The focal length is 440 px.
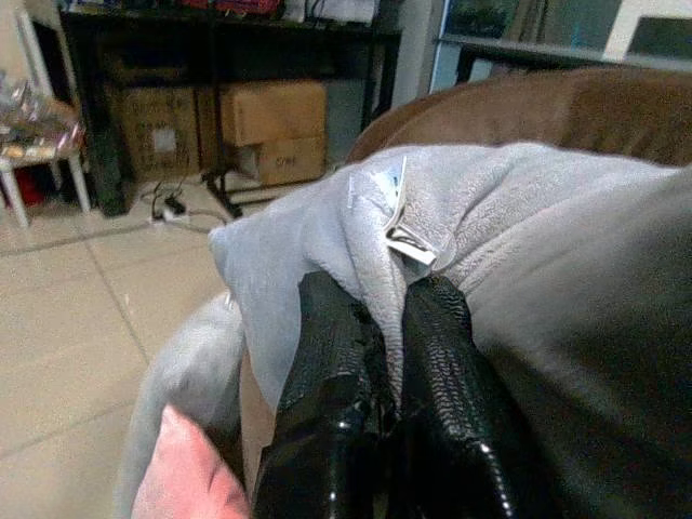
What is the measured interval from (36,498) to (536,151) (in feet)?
3.15

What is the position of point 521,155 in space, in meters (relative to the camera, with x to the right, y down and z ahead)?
(0.047, -0.027, 0.117)

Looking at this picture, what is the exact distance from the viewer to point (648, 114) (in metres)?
0.59

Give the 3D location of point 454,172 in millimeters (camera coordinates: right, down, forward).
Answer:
(27, -21, 109)

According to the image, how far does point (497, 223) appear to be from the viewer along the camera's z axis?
0.303 feet

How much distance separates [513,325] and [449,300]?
0.039ft

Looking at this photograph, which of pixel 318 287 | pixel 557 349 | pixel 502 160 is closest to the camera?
pixel 557 349

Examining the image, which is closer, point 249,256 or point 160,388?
point 249,256

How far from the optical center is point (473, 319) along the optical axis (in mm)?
75

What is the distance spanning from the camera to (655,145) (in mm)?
574

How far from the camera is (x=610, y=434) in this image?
5.7cm

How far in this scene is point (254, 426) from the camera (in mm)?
454

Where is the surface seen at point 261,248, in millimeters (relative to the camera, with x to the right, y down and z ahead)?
(-26, -3, 132)

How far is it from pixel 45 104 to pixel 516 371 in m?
1.73

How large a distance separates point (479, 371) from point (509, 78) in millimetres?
728

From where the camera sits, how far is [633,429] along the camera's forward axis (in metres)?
0.06

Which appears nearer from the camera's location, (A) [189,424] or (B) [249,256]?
(B) [249,256]

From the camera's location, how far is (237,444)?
0.50 meters

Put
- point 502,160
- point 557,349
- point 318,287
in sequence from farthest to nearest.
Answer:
point 502,160, point 318,287, point 557,349

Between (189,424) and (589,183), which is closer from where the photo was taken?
(589,183)

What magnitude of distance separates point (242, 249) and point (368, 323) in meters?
0.08

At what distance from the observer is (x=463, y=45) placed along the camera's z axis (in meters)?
0.96
